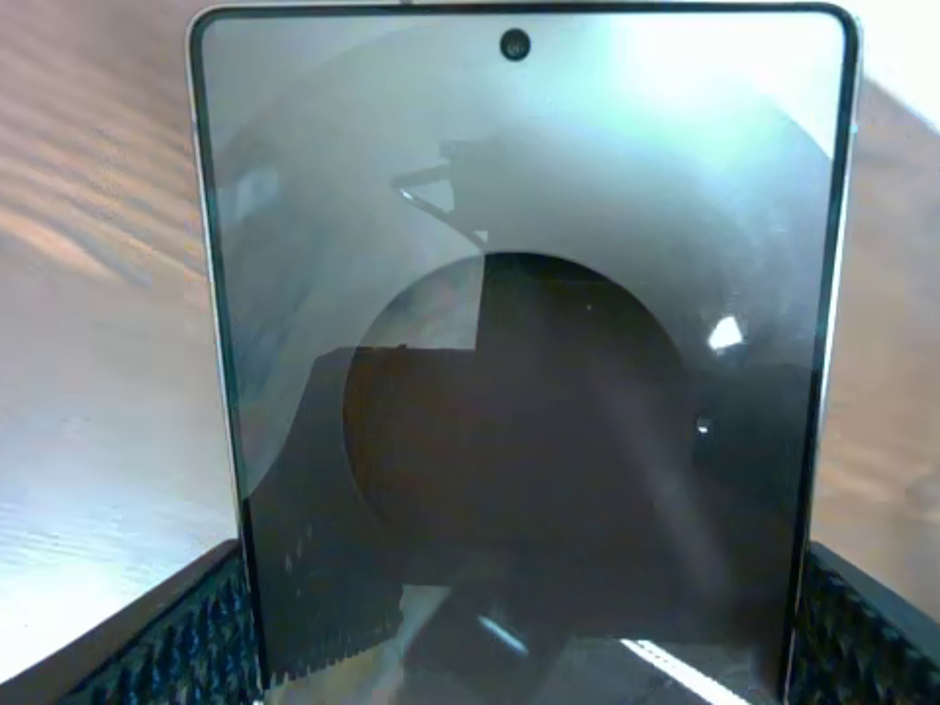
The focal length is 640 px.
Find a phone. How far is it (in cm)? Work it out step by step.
Pixel: (525, 185)
Endpoints: (220, 352), (827, 352)
Size in the image = 827 − 220 = 607 px
True size ≈ 8.1 cm
Distance from the camera = focal length × true size ÷ size in the image = 640 × 8.1 ÷ 607 = 8.5 cm
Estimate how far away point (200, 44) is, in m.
0.08
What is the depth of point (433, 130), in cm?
7.8
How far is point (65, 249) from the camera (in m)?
0.26
